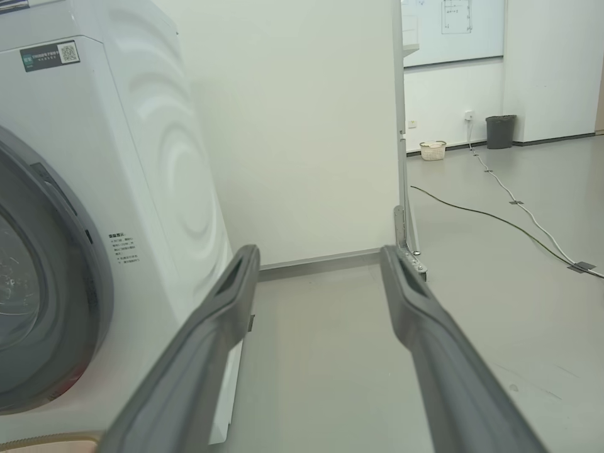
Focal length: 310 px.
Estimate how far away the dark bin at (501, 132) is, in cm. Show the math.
Real size ≈ 24.2 cm
Edge pixels: (501, 116), (502, 148)
Size in pixels = √((502 - 501)² + (148 - 116)²) = 32 px
Distance from the camera = focal length × real size / size in pixels = 310 × 24.2 / 32 = 234.4 cm
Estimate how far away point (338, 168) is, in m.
0.960
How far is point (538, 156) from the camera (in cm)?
213.5
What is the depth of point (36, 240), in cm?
37.7
